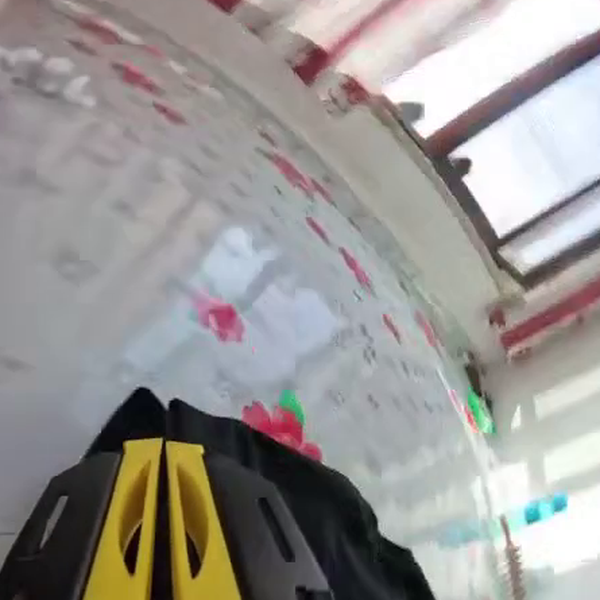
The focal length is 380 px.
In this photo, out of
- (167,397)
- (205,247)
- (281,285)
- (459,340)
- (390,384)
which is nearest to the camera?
(167,397)

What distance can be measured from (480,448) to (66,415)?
4.363 feet

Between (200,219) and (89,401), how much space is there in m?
0.34

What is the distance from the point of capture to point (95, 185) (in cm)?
38.3

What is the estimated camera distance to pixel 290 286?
0.60 metres

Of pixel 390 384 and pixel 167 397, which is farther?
pixel 390 384

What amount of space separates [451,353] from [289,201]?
1.03m

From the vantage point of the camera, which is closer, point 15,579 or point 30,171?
point 15,579

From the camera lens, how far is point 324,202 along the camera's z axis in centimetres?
119.7

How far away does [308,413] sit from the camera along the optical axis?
0.43 meters

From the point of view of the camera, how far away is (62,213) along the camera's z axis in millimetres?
315

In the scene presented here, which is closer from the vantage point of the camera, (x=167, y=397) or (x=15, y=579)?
(x=15, y=579)

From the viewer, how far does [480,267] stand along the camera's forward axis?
62.00 inches

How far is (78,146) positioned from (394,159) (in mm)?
1218

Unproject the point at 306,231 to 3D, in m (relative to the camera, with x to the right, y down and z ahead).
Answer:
(0.018, -0.149, 0.861)

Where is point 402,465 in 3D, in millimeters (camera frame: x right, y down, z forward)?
(175, 244, 570)

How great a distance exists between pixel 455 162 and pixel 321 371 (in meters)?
1.45

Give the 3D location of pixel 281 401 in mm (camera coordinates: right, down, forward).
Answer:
(-18, 104, 394)

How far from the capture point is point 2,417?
162mm

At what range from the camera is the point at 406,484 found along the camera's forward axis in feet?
1.79

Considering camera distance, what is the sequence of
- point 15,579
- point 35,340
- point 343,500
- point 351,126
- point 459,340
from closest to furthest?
point 15,579
point 35,340
point 343,500
point 351,126
point 459,340

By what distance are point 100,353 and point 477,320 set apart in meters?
1.73

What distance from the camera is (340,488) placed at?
1.149 ft
